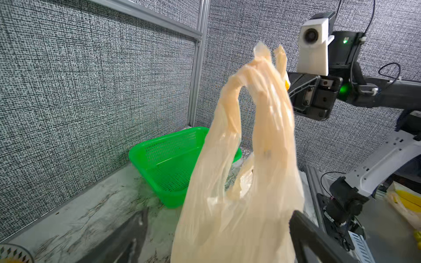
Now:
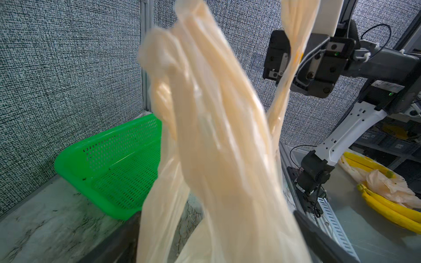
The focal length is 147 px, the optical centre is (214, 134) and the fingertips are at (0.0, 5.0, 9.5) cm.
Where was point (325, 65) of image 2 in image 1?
[319, 96]
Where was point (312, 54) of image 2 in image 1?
[300, 88]
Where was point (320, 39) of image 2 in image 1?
[310, 77]
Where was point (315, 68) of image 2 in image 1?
[309, 98]
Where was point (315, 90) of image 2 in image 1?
[312, 114]
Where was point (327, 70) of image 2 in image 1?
[321, 100]
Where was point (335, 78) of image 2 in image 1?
[328, 105]
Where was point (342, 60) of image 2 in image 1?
[331, 92]
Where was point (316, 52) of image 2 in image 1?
[305, 87]
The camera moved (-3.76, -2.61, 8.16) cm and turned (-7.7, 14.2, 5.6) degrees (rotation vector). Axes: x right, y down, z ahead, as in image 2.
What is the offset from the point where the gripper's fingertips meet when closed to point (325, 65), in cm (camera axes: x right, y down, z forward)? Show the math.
Same point in image 1: (319, 96)
Lens distortion: small
Corrected for the turn = (319, 96) rotated by (7.7, -14.2, -5.6) degrees = (270, 73)
Parallax in x = 270 - 325 = -55 px
Pixels from centre = 270 - 214 = 56 px
Depth = (focal length * move right - pixels from centre * move ahead) / parallax = (147 * (-3.76) - 56 * 8.16) / (-55) = (-552.72 - 456.96) / (-55) = -1009.68 / (-55) = 18.4 cm
Right of the camera ≈ 13.9 cm
Down from the camera ≈ -8.1 cm
From the fingertips = (right, down, depth) - fingertips = (13.9, -8.1, 18.4) - (0.0, 5.0, 9.5) = (13.9, -13.1, 8.9) cm
Would the fingertips close on that exact spot? no
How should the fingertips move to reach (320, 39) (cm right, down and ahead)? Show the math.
Same point in image 1: (310, 77)
Lens distortion: small
Corrected for the turn = (310, 77) rotated by (7.7, -14.2, -5.6) degrees = (262, 54)
Parallax in x = 262 - 320 = -58 px
Pixels from centre = 262 - 214 = 48 px
Depth = (focal length * move right - pixels from centre * move ahead) / parallax = (147 * (-3.76) - 48 * 8.16) / (-58) = (-552.72 - 391.68) / (-58) = -944.4 / (-58) = 16.3 cm
Right of the camera ≈ 11.6 cm
Down from the camera ≈ -9.9 cm
From the fingertips = (right, down, depth) - fingertips = (11.6, -9.9, 16.3) - (0.0, 5.0, 9.5) = (11.6, -14.9, 6.8) cm
Would the fingertips close on that exact spot? no
